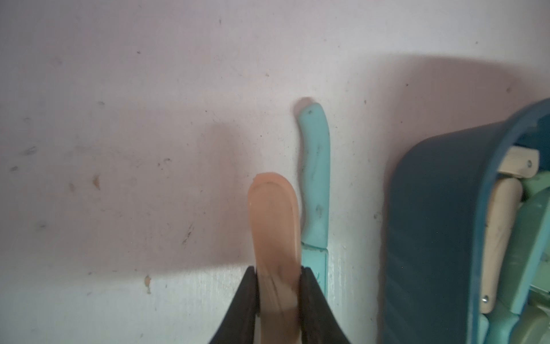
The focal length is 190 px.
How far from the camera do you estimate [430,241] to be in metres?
0.097

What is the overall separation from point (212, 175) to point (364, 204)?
10.5cm

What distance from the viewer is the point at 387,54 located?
13.5 centimetres

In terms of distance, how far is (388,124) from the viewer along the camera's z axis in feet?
0.447

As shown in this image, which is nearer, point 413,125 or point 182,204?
point 182,204

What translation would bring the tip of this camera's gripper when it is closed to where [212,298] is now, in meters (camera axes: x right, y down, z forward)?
(-0.040, 0.027, 0.028)

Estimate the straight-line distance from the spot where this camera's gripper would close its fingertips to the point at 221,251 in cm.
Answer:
4.4

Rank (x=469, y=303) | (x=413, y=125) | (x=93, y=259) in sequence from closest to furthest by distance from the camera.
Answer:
(x=469, y=303), (x=93, y=259), (x=413, y=125)

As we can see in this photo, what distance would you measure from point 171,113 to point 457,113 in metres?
0.202

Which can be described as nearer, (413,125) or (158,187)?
(158,187)

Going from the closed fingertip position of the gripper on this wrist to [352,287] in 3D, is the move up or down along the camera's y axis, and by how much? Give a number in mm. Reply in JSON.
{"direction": "down", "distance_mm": 28}

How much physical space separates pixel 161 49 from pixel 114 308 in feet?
0.476

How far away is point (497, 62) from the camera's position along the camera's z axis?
0.150m

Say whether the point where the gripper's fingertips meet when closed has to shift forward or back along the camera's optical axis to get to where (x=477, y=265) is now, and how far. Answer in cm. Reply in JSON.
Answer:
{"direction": "back", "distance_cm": 1.8}

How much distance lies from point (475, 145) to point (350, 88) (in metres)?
0.073

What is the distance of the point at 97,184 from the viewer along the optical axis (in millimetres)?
109

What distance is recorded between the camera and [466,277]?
80mm

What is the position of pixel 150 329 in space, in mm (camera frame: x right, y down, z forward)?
(-76, 92, 117)

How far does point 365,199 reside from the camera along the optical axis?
0.444 feet

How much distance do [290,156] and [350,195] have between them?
0.049 metres

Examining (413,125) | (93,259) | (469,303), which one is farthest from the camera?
(413,125)

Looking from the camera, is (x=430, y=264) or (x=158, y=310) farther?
(x=158, y=310)

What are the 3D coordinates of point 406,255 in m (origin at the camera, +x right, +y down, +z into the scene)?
(0.077, 0.048, 0.113)

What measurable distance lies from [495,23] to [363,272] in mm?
207

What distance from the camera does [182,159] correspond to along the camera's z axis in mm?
116

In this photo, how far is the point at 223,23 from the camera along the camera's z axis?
11.7cm

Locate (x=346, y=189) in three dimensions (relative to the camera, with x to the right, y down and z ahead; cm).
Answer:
(5.0, 1.3, 13.3)
